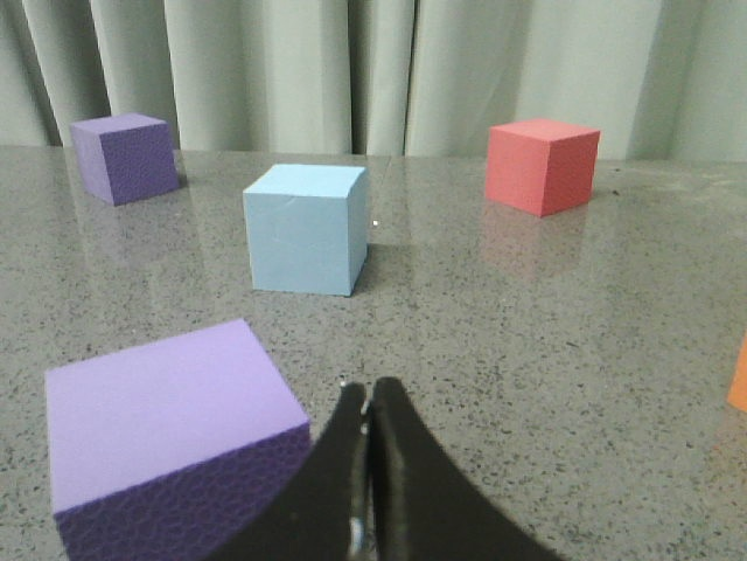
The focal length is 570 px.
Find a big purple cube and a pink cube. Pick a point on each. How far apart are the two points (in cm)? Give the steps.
Big purple cube: pixel (180, 433), depth ≈ 14.6 cm
Pink cube: pixel (540, 158), depth ≈ 43.5 cm
Offset across the image ≈ 21.6 cm
Depth offset = 43.5 - 14.6 = 28.9 cm
Distance = √(offset across the image² + depth offset²) = √(21.6² + 28.9²) = 36.1 cm
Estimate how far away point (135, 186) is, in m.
0.488
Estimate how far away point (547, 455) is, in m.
0.222
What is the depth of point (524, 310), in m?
0.320
